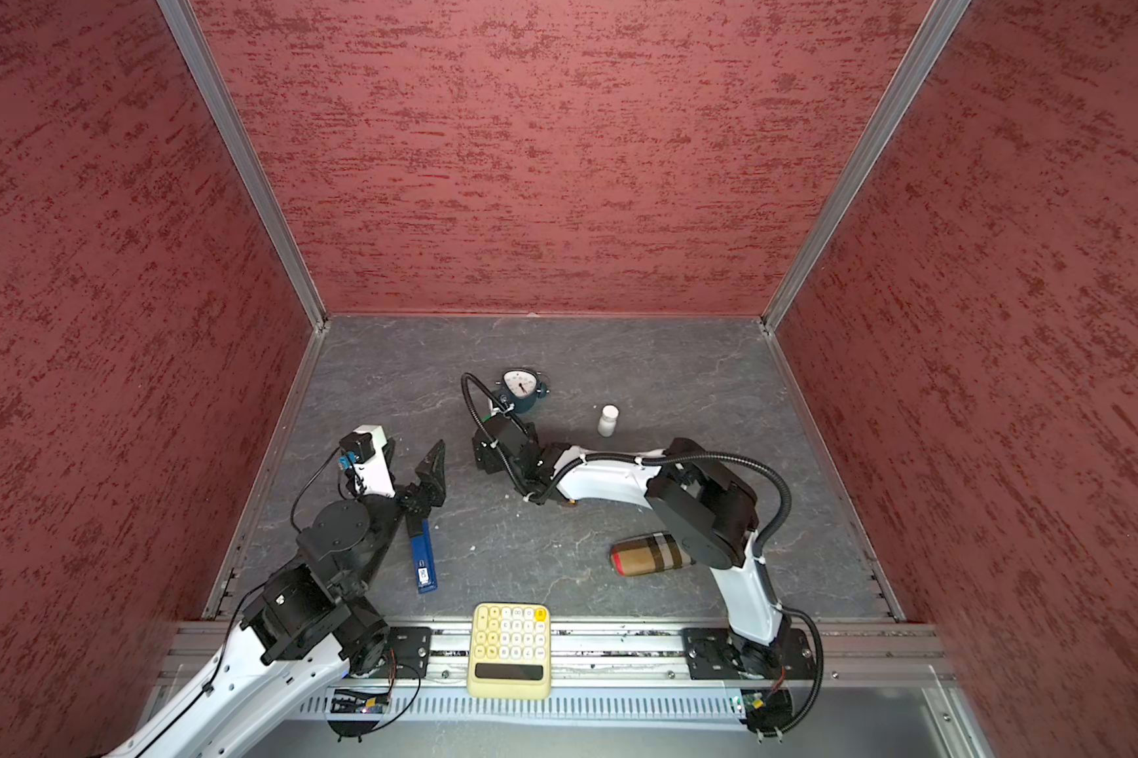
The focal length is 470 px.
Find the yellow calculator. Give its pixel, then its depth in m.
(510, 648), 0.743 m
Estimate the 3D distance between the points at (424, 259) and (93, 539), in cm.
77.3
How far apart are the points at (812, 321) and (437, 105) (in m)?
0.943
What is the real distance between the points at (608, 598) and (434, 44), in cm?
97.6
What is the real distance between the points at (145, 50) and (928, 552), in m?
1.465
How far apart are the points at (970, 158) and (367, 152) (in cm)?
101.1
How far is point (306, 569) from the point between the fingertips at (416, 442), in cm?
21.4
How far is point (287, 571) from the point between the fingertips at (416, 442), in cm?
22.7
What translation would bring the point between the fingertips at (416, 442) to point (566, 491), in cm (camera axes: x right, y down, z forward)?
21.8, 6.7, -2.1
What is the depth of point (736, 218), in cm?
103.9
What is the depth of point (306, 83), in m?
0.835
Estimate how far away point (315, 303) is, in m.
1.223
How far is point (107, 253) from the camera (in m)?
0.644
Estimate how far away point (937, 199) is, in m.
0.773
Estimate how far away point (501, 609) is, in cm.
78.2
